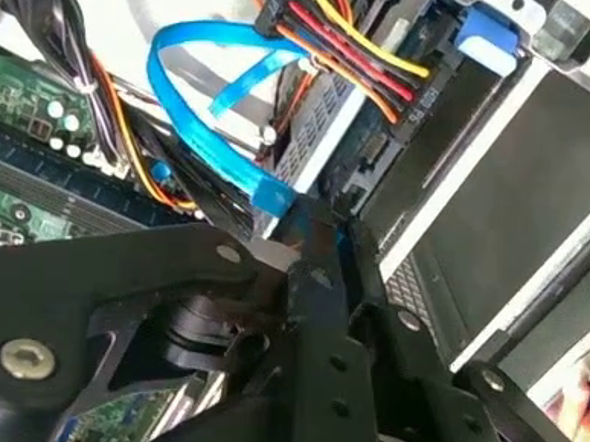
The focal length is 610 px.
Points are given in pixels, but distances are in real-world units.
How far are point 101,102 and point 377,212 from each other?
0.135 metres

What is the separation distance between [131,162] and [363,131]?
0.130m

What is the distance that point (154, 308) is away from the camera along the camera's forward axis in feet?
0.336

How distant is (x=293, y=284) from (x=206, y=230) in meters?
0.019

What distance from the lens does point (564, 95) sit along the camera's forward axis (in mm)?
266

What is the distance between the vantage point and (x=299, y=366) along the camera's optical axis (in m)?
0.084

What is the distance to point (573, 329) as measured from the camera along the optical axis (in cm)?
19.7

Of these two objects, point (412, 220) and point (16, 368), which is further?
point (412, 220)

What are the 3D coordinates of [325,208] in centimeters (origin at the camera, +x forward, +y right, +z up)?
(15.2, 0.8, 0.3)

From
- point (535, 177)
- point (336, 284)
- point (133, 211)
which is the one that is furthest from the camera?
point (133, 211)

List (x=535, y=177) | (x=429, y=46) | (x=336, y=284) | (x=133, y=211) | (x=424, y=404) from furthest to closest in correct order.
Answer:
(x=133, y=211) > (x=535, y=177) > (x=429, y=46) > (x=336, y=284) > (x=424, y=404)

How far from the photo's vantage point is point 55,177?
312 millimetres

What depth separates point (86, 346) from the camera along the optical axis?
7.5 centimetres

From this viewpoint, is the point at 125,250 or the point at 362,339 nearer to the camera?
the point at 125,250

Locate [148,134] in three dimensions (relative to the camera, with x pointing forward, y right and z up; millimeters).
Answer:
(277, -66, 39)

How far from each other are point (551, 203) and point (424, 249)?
9.4cm

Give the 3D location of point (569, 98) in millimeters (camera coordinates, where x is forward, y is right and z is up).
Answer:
(261, 116, 51)

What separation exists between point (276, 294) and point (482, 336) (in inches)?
4.65

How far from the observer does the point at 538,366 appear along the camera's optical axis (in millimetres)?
205

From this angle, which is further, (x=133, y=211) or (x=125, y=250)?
(x=133, y=211)

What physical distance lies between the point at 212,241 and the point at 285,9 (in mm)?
88

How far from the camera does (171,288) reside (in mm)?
96

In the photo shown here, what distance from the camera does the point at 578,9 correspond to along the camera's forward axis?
15.7cm
